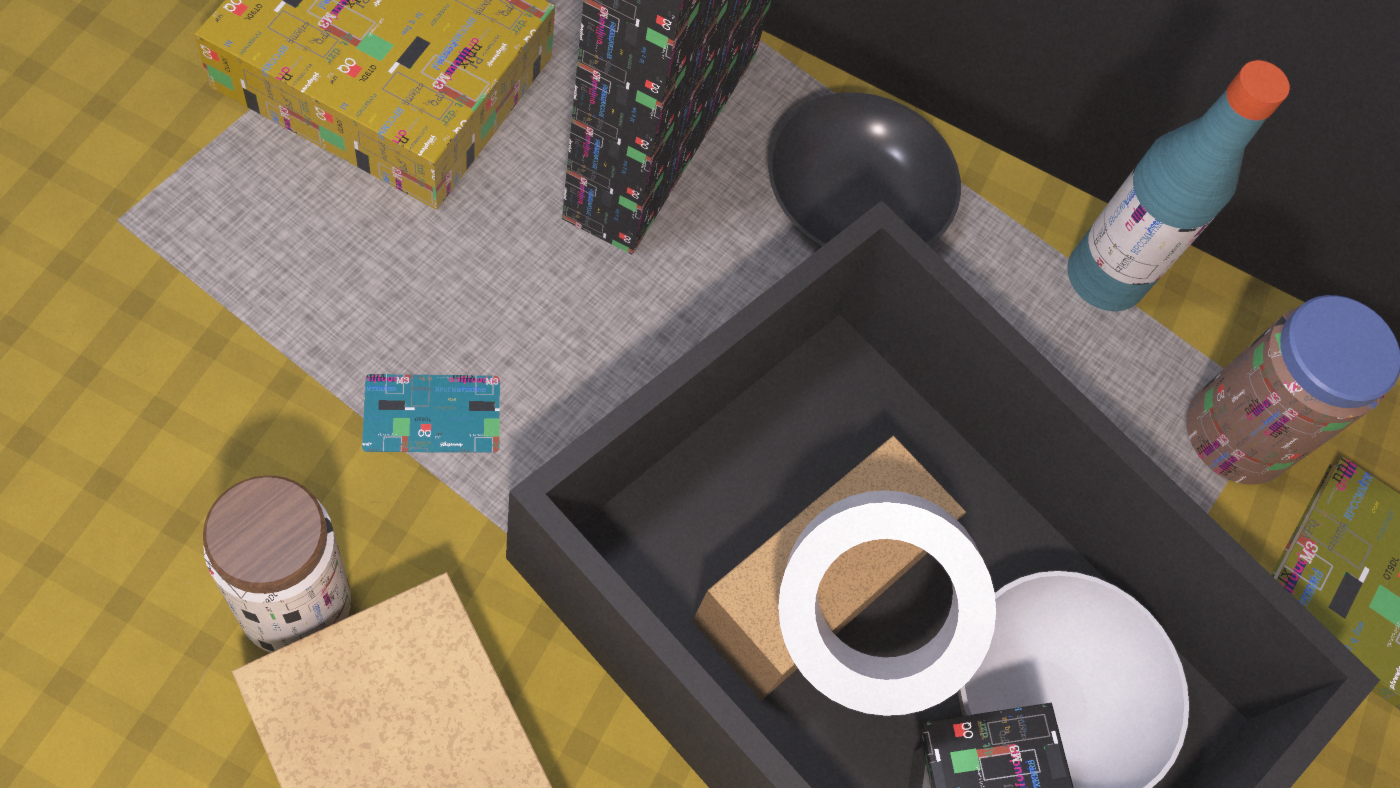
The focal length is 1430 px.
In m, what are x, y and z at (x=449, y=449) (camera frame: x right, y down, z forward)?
(-0.160, 0.035, 0.910)

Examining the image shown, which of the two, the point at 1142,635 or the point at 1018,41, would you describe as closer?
the point at 1142,635

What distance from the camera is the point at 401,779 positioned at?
2.492ft

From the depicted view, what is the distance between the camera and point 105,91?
0.984 metres

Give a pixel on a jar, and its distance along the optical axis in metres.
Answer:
(276,560), 0.727 metres

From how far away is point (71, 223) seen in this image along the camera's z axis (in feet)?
3.083

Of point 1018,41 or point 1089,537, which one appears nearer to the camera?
point 1089,537

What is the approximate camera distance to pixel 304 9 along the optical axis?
96.2 cm

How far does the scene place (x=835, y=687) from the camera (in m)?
0.765

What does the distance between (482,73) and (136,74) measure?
0.248 metres

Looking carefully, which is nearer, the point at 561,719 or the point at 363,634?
the point at 363,634

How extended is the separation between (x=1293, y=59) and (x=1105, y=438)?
1.809 ft

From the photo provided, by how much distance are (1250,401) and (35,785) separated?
0.760 metres

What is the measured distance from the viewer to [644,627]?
2.487 ft

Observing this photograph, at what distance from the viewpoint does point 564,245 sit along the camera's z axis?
0.984 metres

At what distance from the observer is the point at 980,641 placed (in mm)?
755

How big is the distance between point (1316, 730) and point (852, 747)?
261 millimetres

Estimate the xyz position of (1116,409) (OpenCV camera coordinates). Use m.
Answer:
(0.289, 0.011, 0.992)
